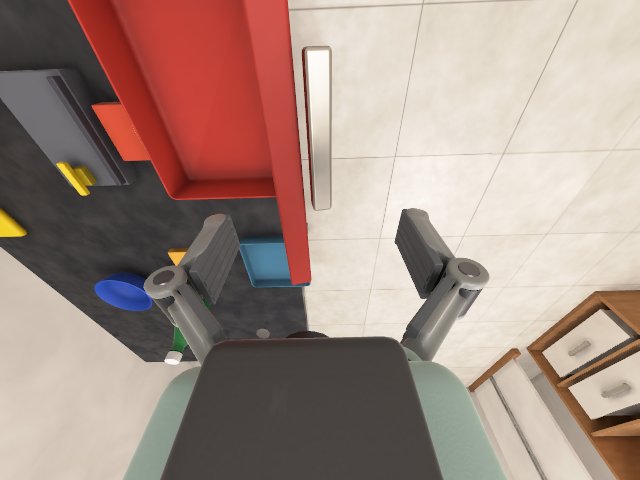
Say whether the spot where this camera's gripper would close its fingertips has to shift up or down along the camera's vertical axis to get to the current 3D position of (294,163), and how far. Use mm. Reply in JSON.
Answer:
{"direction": "up", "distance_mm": 37}

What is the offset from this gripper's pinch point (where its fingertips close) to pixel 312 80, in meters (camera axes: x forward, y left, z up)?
(-0.036, 0.001, 0.063)

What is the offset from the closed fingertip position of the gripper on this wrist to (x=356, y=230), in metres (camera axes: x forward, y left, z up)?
(1.210, -0.218, 0.049)

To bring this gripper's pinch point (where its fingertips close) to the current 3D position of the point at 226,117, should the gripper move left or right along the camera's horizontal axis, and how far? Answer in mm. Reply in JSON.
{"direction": "left", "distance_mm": 124}

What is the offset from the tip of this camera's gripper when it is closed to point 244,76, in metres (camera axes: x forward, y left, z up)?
(0.142, 0.090, 0.193)

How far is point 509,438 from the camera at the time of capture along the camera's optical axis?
7.969 feet

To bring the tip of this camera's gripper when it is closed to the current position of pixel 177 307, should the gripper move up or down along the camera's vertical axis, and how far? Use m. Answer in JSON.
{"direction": "down", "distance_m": 0.034}

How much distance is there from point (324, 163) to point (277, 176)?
3.0cm

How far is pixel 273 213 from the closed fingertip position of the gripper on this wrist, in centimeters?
28.9

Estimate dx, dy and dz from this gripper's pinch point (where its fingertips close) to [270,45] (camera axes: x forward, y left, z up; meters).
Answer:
(-0.039, 0.019, 0.076)

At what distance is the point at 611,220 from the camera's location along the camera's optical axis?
1.304 meters

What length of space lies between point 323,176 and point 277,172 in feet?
0.090

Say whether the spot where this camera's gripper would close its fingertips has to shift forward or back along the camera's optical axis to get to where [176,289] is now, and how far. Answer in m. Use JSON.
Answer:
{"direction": "back", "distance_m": 0.047}

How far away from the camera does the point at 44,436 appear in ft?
4.054

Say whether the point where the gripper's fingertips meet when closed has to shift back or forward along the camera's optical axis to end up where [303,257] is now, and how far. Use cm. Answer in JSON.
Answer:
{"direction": "forward", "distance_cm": 4.5}

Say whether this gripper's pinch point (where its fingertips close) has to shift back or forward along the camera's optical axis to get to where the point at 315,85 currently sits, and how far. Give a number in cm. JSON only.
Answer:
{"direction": "back", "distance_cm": 3.5}

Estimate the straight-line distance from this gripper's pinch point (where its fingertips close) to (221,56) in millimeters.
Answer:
269

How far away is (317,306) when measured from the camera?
6.069ft

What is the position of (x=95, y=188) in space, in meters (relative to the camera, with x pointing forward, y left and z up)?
(0.377, 0.373, 0.086)

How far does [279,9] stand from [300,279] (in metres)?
0.165
